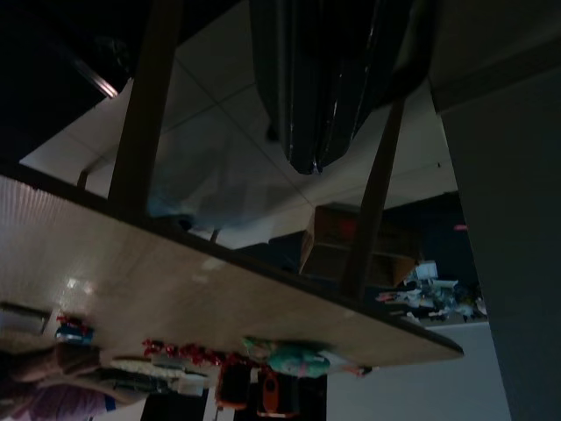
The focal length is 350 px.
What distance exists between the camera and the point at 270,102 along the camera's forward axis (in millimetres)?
83

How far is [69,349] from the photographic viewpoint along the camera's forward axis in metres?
0.733

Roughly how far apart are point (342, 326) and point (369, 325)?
0.117 ft

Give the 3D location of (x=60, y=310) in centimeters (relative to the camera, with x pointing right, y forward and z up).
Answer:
(-32.9, 51.2, -14.4)

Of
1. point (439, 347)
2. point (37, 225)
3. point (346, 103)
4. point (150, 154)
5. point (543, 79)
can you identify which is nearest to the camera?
point (346, 103)

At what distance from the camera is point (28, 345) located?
0.791m

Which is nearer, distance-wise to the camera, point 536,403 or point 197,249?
point 197,249

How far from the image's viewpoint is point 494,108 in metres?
0.828

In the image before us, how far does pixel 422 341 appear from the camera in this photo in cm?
50.5

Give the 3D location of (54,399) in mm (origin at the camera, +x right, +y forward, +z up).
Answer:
(-688, 1038, -563)

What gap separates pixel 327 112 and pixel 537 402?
664 millimetres

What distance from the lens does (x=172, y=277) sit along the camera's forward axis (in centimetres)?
36.3

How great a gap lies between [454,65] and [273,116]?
978mm

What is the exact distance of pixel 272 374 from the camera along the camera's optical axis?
2.370 feet

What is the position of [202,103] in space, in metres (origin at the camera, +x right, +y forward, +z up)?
(-0.236, 1.023, 0.320)

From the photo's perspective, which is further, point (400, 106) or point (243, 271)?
point (400, 106)

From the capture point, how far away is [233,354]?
678mm

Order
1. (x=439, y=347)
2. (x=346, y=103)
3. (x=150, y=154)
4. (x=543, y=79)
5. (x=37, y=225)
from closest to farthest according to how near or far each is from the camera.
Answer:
1. (x=346, y=103)
2. (x=37, y=225)
3. (x=150, y=154)
4. (x=439, y=347)
5. (x=543, y=79)

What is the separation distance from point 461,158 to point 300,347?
570mm

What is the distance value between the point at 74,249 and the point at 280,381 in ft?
1.742

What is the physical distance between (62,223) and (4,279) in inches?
8.89

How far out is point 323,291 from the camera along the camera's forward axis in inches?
15.30

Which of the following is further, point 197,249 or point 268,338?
point 268,338
